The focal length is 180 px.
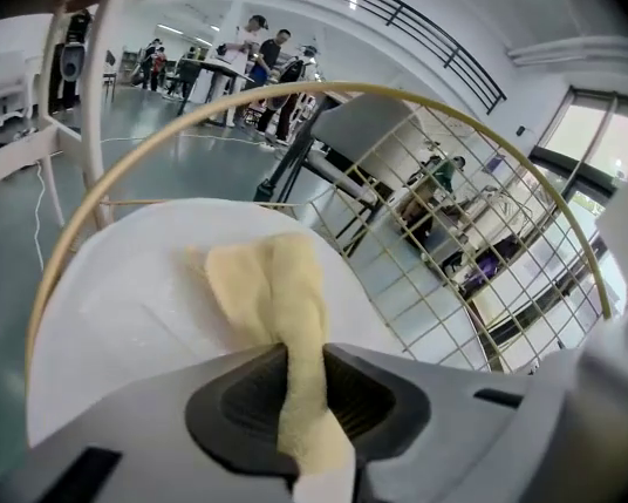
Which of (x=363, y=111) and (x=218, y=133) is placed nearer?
(x=363, y=111)

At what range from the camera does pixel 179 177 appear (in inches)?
32.70

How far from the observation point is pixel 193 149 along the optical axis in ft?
3.728

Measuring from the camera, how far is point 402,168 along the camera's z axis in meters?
0.599

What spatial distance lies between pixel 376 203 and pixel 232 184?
0.907m

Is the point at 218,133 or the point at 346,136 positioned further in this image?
the point at 218,133

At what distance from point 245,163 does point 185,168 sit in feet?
1.912

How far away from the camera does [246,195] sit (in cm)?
107.2

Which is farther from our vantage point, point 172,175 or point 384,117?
point 172,175

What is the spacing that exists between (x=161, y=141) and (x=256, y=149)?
2.133 meters

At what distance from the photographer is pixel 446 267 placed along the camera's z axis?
6.997 feet

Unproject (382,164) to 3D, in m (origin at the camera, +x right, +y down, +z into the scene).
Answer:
(0.255, -0.321, 0.599)

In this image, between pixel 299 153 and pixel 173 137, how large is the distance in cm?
128.8

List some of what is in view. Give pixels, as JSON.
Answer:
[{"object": "cloth", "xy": [270, 298]}, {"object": "seat", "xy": [124, 314]}]

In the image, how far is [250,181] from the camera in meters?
1.225

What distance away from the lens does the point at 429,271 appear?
2.180m

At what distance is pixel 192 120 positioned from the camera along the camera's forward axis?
0.380 ft

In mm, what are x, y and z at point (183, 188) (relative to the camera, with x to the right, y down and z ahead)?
(-708, -354, 793)
